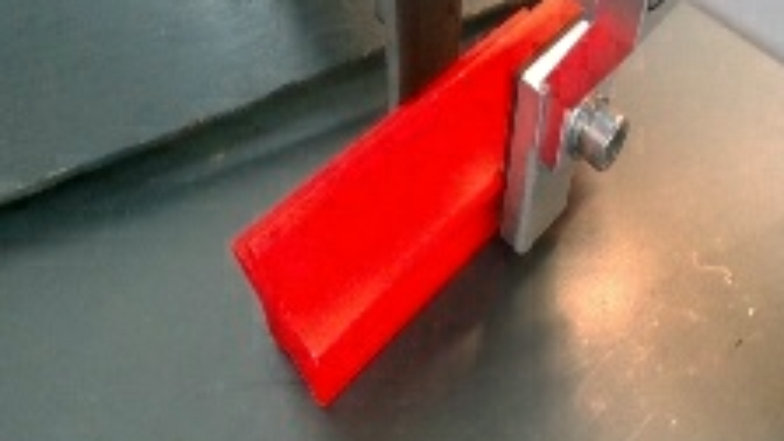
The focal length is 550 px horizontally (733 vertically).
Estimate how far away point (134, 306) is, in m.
0.144
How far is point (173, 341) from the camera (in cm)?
13.8
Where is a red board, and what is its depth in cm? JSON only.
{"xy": [341, 264], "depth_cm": 12.0}
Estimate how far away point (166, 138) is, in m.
0.165
